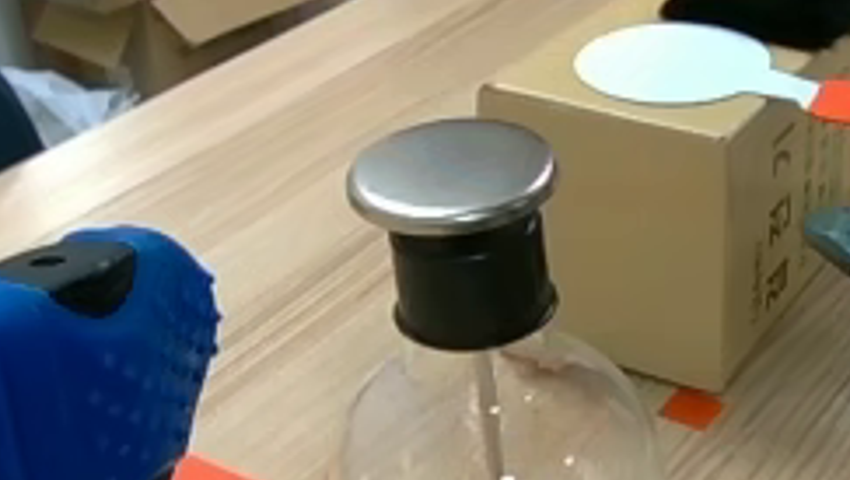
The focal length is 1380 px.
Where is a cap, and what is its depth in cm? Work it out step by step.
Pixel: (456, 190)
Edges: (451, 120), (451, 348)
Size in the image = 348 − 120 = 228 px
True size ≈ 5.4 cm
Distance from the camera = focal length × true size ÷ size in the image = 1380 × 5.4 ÷ 228 = 32.7 cm
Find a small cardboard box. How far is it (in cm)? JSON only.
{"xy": [155, 47], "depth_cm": 231.0}
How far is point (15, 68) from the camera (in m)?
2.437
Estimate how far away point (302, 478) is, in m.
0.457
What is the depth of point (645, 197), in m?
0.467
